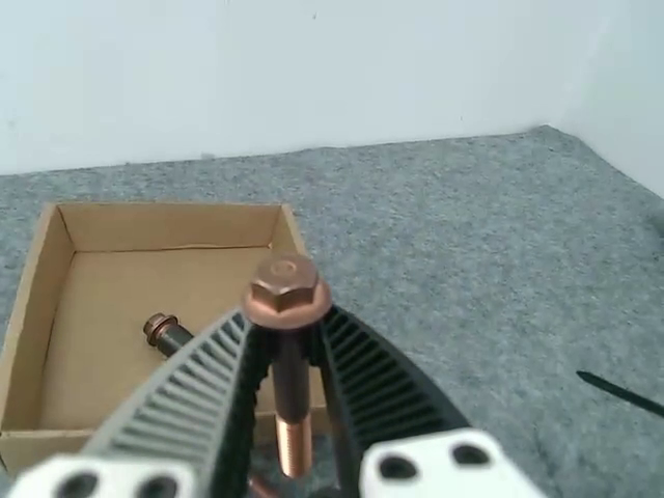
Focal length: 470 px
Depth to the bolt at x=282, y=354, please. 4.7 inches
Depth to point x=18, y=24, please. 14.5 inches
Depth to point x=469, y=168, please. 22.6 inches
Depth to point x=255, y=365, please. 4.2 inches
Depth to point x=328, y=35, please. 18.8 inches
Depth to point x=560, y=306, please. 16.5 inches
